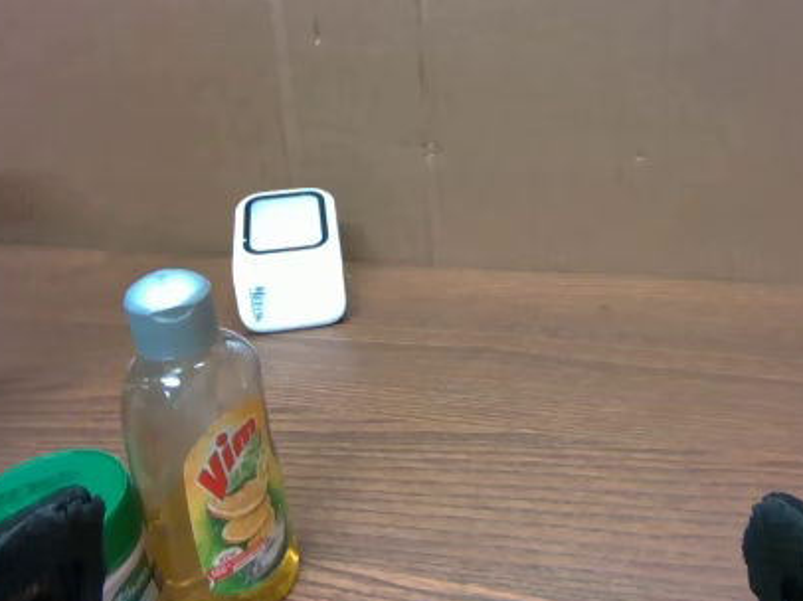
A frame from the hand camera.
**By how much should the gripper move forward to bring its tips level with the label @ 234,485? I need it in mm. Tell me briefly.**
Around 131 millimeters forward.

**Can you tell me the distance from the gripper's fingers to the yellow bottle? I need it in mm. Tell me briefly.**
182 millimeters away.

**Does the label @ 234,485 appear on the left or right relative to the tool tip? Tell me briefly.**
For the label @ 234,485, it's left.

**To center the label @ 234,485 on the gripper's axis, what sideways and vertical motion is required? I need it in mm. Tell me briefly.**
Shift 85 millimeters left and 110 millimeters down.

